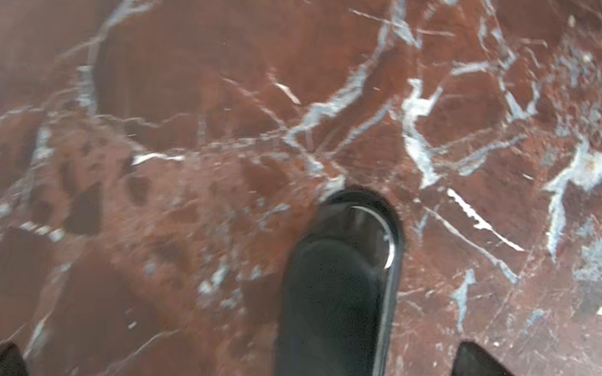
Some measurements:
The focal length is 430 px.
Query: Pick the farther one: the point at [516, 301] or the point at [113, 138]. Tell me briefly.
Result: It would be the point at [113, 138].
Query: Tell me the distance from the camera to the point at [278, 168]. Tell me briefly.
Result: Roughly 0.200 m from the viewpoint.
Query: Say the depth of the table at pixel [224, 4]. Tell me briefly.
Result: Close to 0.206 m.
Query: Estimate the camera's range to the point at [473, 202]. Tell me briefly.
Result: The depth is 0.186 m.
